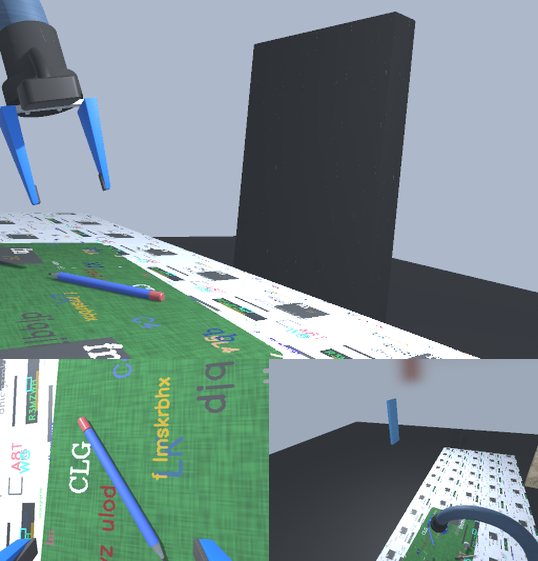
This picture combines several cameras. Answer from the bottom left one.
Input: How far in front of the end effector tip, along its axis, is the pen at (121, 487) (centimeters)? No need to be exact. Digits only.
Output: 9
